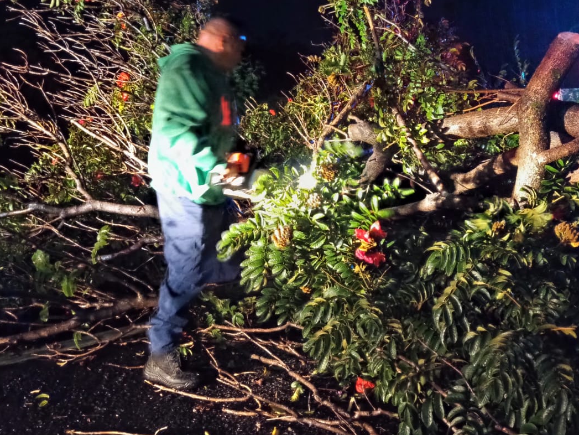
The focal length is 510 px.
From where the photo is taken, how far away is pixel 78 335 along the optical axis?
3.36 m

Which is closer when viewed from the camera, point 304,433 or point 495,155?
point 304,433

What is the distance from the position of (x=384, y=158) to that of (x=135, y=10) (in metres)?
2.35

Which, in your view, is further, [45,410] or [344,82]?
[344,82]

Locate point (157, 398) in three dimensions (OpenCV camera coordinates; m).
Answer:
(-0.70, 0.96, 2.93)

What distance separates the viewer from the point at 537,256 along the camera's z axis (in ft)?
7.86

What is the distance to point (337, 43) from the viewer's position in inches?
166

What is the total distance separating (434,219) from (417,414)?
1.64 metres

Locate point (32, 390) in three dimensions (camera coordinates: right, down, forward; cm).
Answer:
(-141, 95, 308)

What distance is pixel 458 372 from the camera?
2.52 metres

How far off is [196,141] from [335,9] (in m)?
1.75

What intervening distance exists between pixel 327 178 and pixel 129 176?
233 centimetres

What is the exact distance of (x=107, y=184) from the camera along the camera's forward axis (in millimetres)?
4218

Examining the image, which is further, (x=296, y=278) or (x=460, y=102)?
(x=460, y=102)

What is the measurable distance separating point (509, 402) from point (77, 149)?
364 cm

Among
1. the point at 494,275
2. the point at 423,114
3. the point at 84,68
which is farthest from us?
the point at 84,68

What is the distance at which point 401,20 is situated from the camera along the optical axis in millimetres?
4377

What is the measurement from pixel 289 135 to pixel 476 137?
192cm

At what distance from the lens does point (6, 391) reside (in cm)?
308

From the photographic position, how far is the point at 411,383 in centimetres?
237

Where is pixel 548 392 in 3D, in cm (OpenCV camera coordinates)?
(100, 67, 197)

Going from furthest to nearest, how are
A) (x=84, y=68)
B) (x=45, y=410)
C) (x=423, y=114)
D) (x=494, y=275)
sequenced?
1. (x=84, y=68)
2. (x=423, y=114)
3. (x=45, y=410)
4. (x=494, y=275)

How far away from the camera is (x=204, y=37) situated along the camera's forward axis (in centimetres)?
244
